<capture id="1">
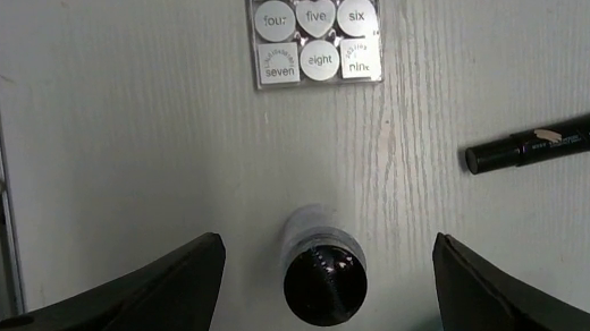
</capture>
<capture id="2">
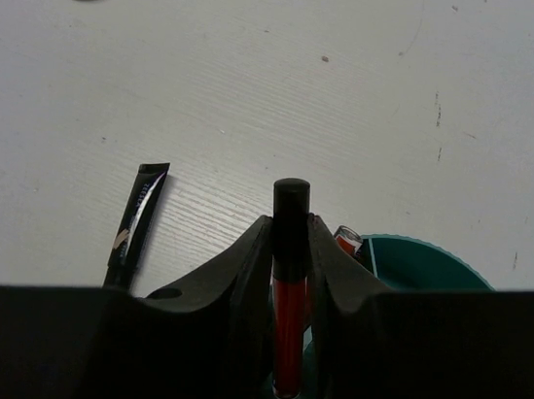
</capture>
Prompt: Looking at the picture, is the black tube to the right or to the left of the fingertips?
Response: left

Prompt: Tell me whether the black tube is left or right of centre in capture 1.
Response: right

